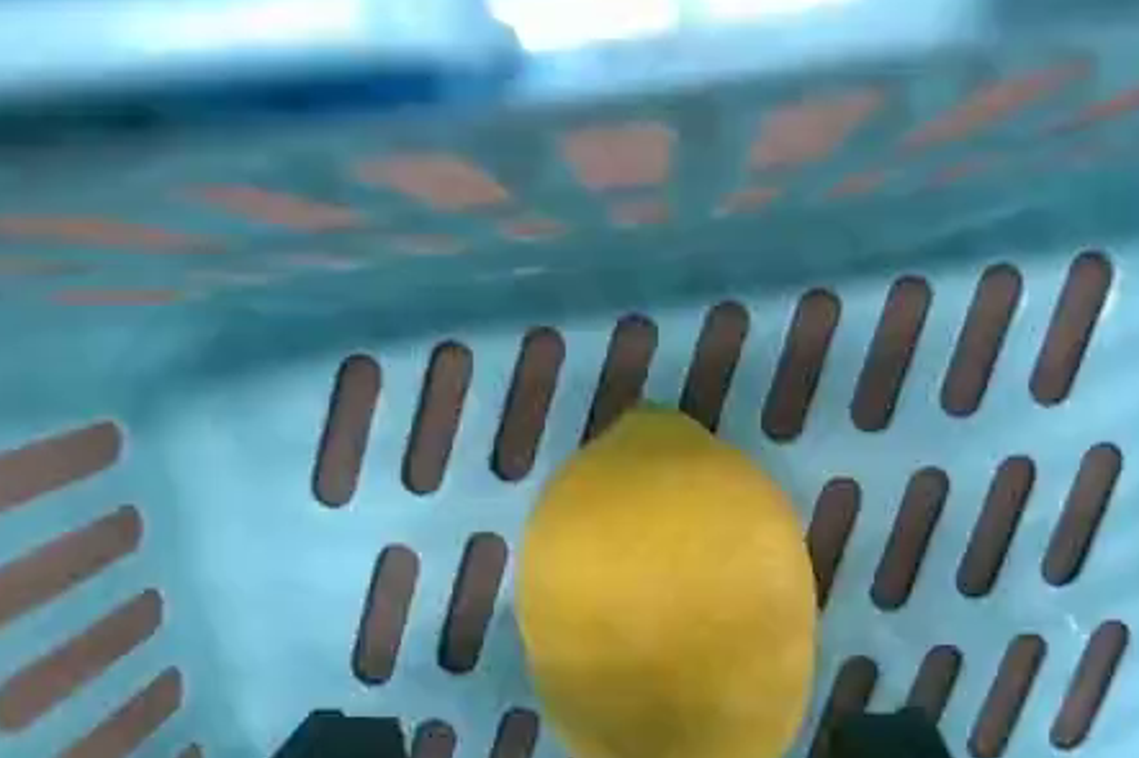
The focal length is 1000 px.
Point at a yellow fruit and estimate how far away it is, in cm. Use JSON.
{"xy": [667, 610], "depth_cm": 19.0}
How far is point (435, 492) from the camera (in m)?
0.24
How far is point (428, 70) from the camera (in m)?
0.06
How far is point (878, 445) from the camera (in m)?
0.24
